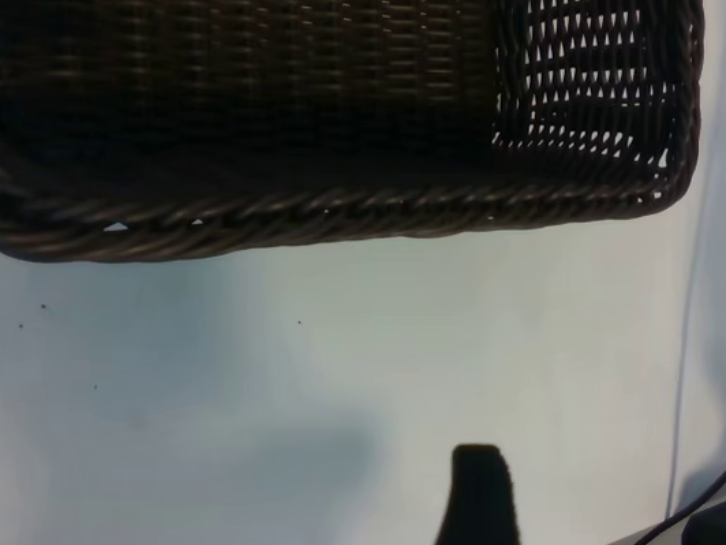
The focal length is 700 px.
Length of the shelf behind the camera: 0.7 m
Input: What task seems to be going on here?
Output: The gripper seems to be near a basket, perhaps to put something in or take something out, but no item is being held in view.
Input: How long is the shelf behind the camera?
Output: 0.7 m
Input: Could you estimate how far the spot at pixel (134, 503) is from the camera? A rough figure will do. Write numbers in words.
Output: Twenty-nine centimetres
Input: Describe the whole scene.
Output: A dark brown wicker basket sits across the top of the view on a pale, smooth surface with a few tiny dark specks. A blurry black gripper finger pokes up from the bottom edge. A dark cable and part of a black object show in the lower right corner.
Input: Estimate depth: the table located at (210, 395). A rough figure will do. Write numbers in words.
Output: Thirty centimetres
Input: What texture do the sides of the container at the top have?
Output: Woven, with small gaps
